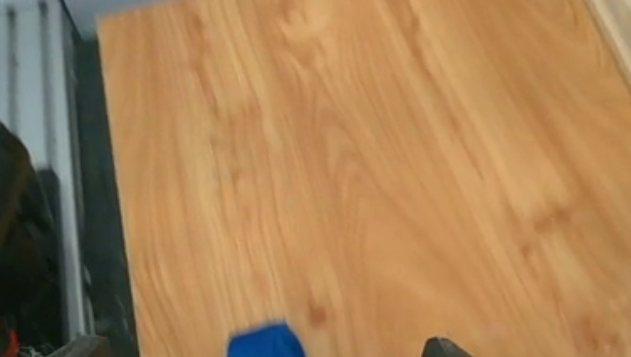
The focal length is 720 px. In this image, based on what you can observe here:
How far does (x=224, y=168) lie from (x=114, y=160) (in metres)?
0.09

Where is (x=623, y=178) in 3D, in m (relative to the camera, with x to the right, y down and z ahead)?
(0.206, 0.001, 0.491)

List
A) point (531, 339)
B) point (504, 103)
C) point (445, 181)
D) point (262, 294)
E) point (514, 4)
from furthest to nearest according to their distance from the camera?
point (514, 4) → point (504, 103) → point (445, 181) → point (262, 294) → point (531, 339)

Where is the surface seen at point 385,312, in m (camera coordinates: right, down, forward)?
(0.043, 0.084, 0.447)

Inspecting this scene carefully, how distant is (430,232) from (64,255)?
0.25 metres

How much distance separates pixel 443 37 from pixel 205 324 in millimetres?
300

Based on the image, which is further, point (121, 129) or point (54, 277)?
point (121, 129)

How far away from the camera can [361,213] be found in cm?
49.6

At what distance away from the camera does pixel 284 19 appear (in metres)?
0.63

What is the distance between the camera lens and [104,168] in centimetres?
55.4

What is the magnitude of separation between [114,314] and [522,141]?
30.7 centimetres

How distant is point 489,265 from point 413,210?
0.07 m

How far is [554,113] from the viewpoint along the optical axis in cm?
53.3

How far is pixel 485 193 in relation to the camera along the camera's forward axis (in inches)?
19.49

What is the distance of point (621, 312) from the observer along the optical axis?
0.43 metres

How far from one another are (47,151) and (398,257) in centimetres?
28.5

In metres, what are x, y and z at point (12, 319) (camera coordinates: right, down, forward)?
(-0.192, 0.089, 0.444)

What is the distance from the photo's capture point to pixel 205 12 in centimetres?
64.4

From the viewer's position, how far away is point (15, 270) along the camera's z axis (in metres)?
0.42

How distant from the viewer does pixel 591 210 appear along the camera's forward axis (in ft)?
1.57

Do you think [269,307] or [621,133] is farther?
[621,133]

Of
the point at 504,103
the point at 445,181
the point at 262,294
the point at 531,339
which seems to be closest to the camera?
the point at 531,339

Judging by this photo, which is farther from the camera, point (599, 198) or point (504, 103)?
point (504, 103)
